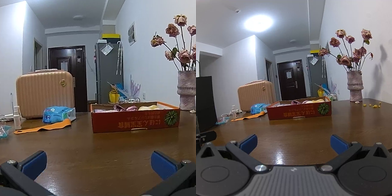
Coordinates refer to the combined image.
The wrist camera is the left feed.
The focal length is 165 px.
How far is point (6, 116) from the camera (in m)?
0.780
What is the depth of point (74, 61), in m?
4.959
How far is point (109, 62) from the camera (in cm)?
334.6
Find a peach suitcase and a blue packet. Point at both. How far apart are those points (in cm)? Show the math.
Peach suitcase: pixel (45, 94), depth ≈ 79.8 cm
Blue packet: pixel (56, 114), depth ≈ 70.9 cm
Difference in the image plane ≈ 12.9 cm
Depth difference = 79.8 - 70.9 = 8.9 cm
Straight-line distance = √(difference in the image plane² + depth difference²) = √(12.9² + 8.9²) = 15.7 cm
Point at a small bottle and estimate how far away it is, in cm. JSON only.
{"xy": [17, 117], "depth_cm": 60.9}
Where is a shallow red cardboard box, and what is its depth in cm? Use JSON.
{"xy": [135, 120], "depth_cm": 55.0}
